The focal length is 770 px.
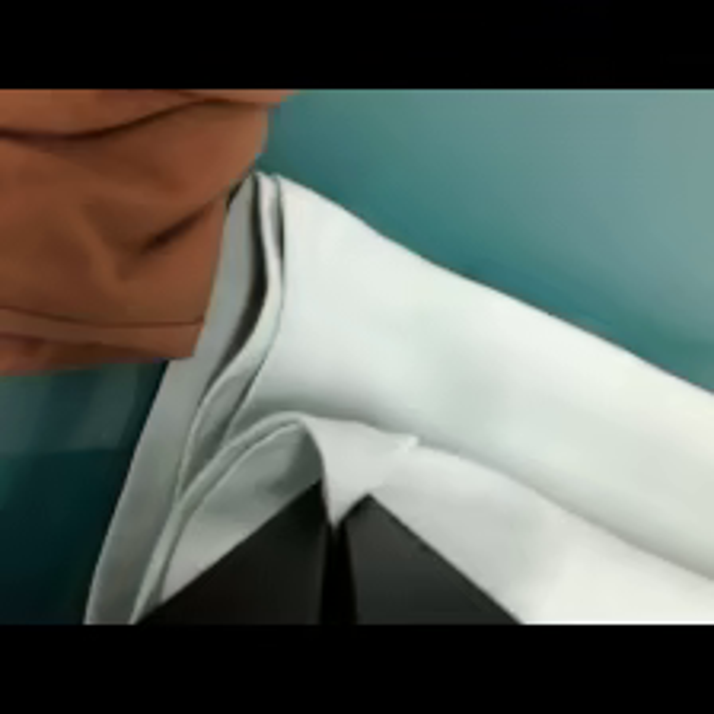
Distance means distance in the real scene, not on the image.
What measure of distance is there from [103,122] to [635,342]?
0.184 m

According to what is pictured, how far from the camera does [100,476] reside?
0.179 metres

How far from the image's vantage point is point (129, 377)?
181mm

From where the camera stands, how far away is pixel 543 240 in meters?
0.240

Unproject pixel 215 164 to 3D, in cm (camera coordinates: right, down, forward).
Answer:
(-2.7, -4.7, 17.4)

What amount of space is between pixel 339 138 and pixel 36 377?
10.0 cm

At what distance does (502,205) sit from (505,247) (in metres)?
0.013

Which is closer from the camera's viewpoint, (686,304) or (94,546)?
(94,546)

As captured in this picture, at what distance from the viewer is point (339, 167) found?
0.675ft

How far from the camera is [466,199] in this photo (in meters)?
0.226

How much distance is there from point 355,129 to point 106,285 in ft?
0.280

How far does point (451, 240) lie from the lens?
8.78 inches

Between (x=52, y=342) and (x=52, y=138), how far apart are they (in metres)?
0.044

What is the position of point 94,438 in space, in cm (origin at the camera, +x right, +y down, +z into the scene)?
(-5.6, 1.6, 17.9)

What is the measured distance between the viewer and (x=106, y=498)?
18.0 cm

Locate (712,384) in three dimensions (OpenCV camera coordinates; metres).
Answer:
(0.136, 0.005, 0.275)

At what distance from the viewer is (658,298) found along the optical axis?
0.869 ft

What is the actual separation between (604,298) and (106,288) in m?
0.164

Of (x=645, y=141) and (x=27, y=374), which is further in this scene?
(x=645, y=141)

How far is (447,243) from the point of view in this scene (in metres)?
0.222
